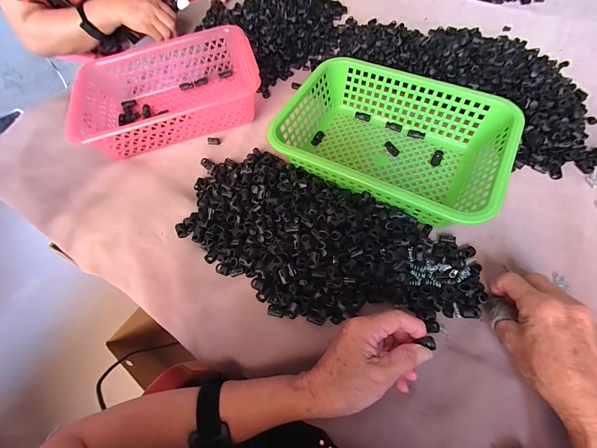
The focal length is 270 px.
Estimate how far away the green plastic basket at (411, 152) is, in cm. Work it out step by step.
Edge pixels: (270, 122), (507, 187)
Actual span ~ 36.1 cm
Span in the image = sqrt((507 - 270)**2 + (187 - 122)**2) = 246 px
Depth = focal length * actual span / span in the image = 270 * 36.1 / 246 = 39.6 cm
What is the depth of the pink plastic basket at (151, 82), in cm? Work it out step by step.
Edge pixels: (65, 121), (259, 71)
Actual span ~ 35.6 cm
Span in the image = sqrt((259 - 65)**2 + (121 - 71)**2) = 200 px
Depth = focal length * actual span / span in the image = 270 * 35.6 / 200 = 48.1 cm
